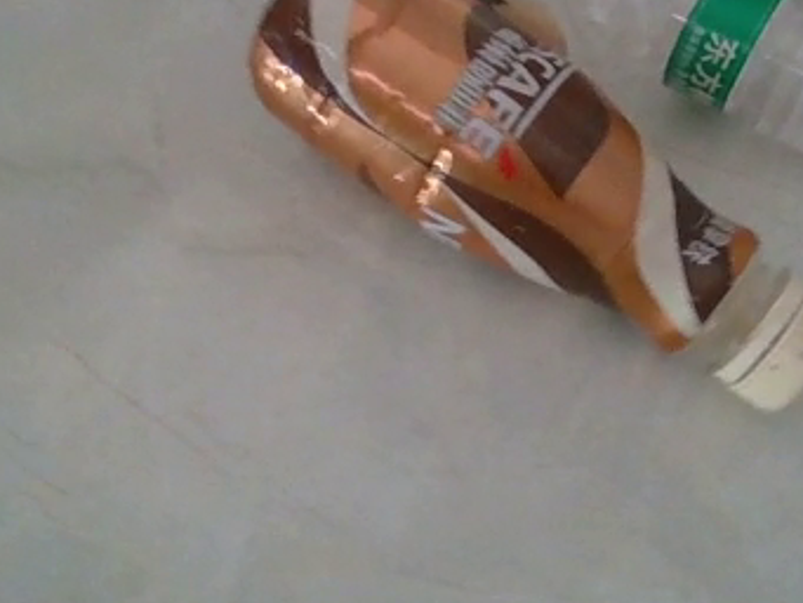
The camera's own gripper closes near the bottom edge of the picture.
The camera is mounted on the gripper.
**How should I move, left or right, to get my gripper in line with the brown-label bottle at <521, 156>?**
right

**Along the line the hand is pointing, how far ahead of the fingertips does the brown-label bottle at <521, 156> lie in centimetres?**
around 14.0 cm

